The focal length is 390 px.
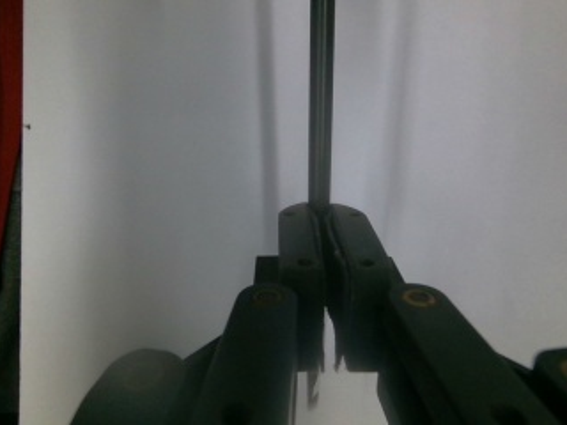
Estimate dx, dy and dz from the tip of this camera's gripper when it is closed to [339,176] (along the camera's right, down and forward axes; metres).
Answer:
(0.013, -0.021, 0.039)

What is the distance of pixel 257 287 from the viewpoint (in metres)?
0.073

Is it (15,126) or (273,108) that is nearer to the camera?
(273,108)

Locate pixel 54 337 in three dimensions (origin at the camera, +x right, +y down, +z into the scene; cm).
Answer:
(-9.4, 5.1, 15.8)

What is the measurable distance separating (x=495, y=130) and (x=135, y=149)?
141 millimetres

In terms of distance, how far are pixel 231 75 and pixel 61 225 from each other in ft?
0.297

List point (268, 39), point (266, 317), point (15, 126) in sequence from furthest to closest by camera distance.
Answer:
1. point (15, 126)
2. point (268, 39)
3. point (266, 317)

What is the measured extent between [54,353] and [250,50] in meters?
0.146

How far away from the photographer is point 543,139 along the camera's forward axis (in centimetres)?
15.0

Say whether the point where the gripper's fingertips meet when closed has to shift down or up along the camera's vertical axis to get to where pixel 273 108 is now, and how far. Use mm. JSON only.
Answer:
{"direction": "up", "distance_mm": 46}

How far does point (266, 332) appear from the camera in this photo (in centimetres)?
6.1

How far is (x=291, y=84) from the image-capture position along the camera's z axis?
0.149 m

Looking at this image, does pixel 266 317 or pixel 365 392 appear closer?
pixel 266 317

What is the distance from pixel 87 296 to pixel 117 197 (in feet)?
0.140

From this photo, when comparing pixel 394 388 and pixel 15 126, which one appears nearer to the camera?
pixel 394 388

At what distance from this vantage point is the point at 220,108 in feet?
0.490

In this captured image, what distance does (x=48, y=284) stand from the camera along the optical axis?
0.510ft

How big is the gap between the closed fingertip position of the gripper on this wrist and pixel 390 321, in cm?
4.8

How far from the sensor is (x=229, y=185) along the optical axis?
15.2 cm

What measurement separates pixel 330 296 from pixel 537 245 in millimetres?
113

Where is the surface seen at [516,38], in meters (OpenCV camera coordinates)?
(0.090, -0.067, 0.147)

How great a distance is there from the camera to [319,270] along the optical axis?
3.04 inches

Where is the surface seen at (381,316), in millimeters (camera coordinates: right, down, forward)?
(19, 20, 74)

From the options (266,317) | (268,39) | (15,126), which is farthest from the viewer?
(15,126)

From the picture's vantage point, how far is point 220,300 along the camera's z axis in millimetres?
156

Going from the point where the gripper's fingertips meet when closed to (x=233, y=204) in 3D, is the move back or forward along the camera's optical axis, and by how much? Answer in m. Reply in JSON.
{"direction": "forward", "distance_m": 0.040}
